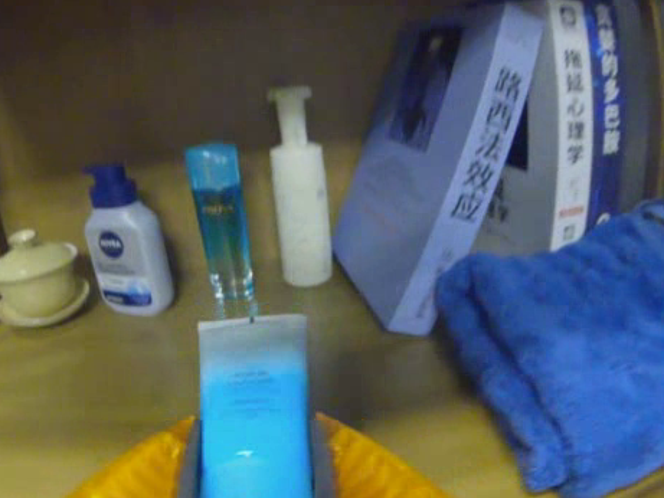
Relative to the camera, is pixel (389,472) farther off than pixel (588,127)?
Nope

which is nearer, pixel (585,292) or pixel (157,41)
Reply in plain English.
Pixel (585,292) is closer to the camera.

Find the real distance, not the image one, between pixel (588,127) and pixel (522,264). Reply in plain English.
Close to 12.2cm.

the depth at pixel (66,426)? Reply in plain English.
The camera is 22.9cm from pixel (66,426).

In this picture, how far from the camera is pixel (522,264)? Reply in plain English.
About 26.5cm from the camera.

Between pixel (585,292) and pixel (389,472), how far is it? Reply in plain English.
I get 18.8cm.

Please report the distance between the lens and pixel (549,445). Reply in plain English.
Pixel (549,445) sits about 17.0cm away.

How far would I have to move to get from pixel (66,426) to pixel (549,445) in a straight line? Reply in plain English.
~25.7cm

